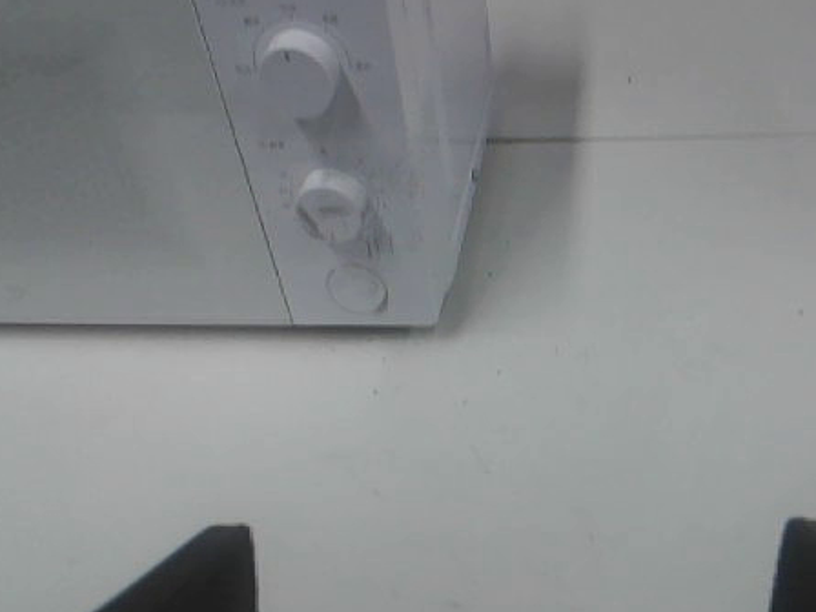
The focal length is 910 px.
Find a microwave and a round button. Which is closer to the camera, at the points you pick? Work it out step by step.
Microwave: pixel (190, 135), depth ~ 47.5 cm
Round button: pixel (299, 62), depth ~ 42.5 cm
Compare the depths: 42.5 < 47.5
Closer: round button
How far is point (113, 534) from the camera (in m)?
0.470
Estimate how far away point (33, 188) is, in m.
0.505
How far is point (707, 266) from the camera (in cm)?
60.0
